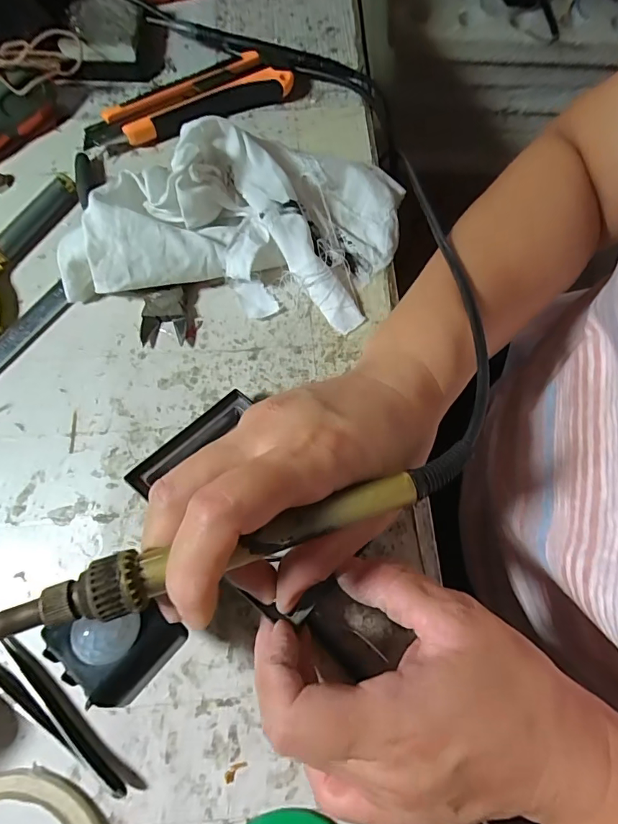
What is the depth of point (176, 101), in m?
0.305
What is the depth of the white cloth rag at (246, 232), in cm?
27.2
